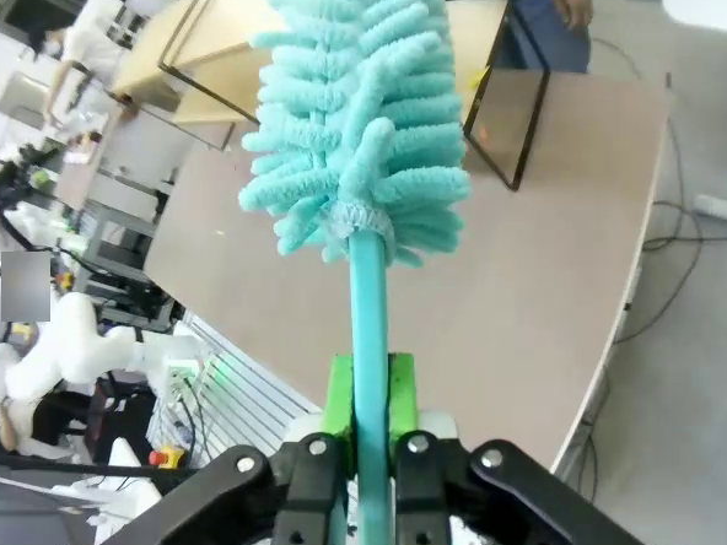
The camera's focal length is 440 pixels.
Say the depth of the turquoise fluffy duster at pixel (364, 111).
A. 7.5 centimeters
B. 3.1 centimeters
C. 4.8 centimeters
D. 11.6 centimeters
D
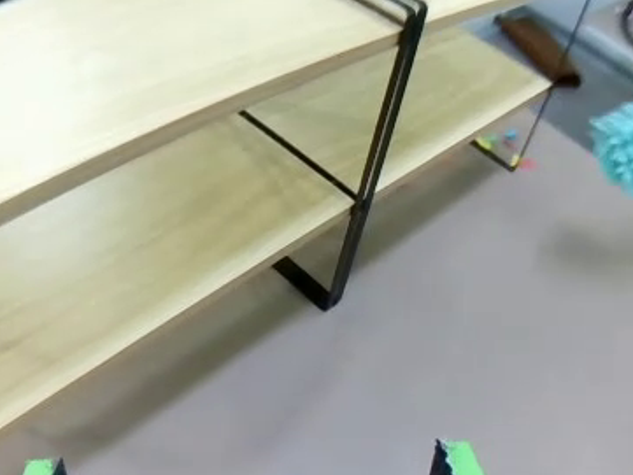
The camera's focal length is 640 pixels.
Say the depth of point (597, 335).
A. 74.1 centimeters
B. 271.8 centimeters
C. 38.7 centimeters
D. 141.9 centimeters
A
